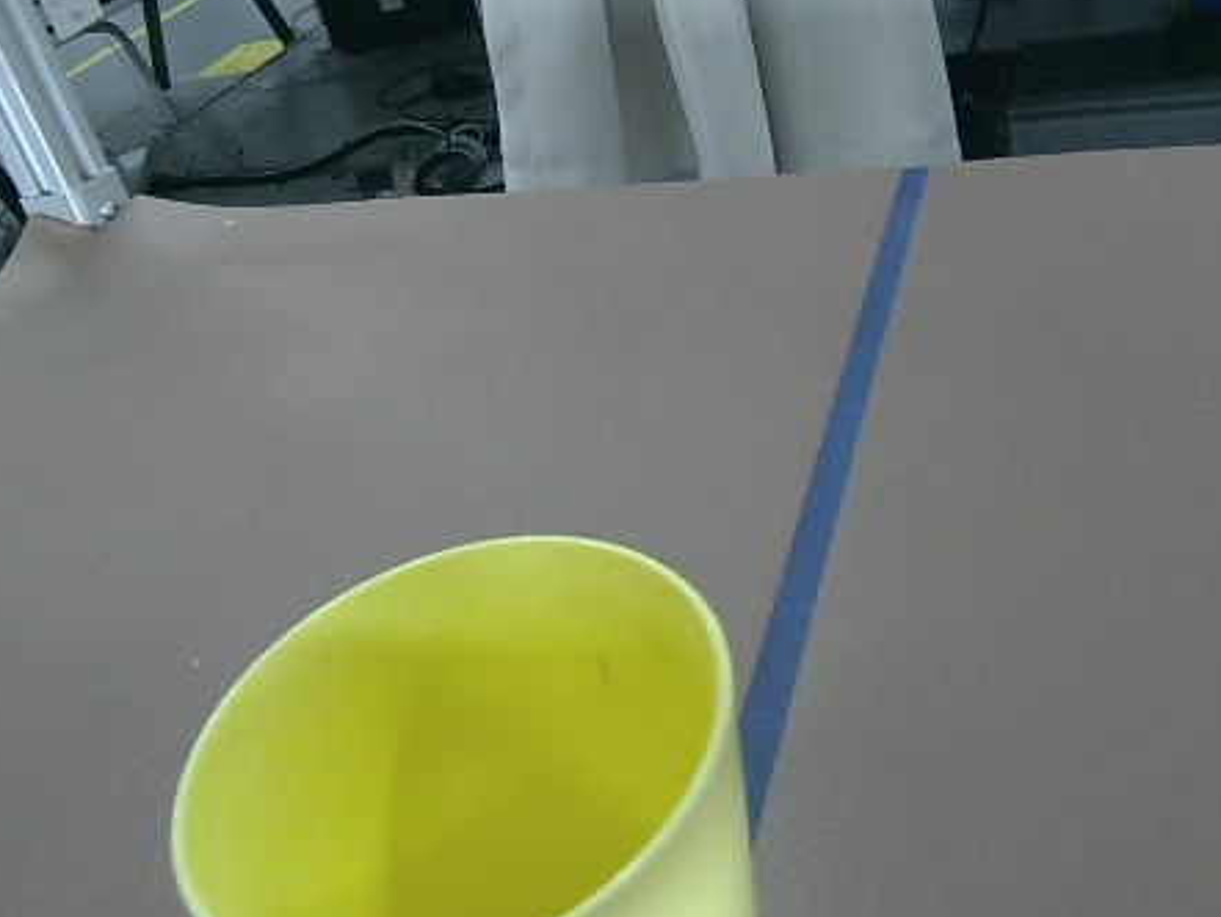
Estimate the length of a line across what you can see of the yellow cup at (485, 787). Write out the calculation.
True span ≈ 7.2 cm
Edges: (180, 787), (741, 787)
Span in pixels = 741 − 180 = 561 px
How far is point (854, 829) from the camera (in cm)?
24.8
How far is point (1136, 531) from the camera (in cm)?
30.4
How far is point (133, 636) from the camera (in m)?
0.34
